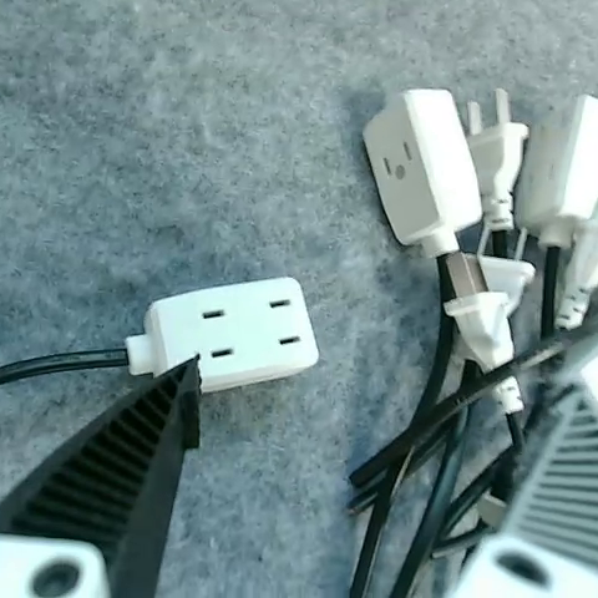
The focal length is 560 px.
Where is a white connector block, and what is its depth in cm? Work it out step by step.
Location: (436, 143)
Endpoints: (401, 94), (447, 252)
Apparent span = sqrt((447 - 401)**2 + (252 - 94)**2) = 165 px
Real span ~ 5.6 cm
Depth = focal length * real span / apparent span = 560 * 5.6 / 165 = 19.0 cm
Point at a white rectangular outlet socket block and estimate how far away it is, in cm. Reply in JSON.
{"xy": [574, 146], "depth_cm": 17.9}
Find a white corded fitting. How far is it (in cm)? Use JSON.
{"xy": [597, 236], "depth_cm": 17.8}
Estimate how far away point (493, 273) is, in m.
0.183
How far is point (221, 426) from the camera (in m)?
0.188
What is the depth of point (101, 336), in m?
0.206
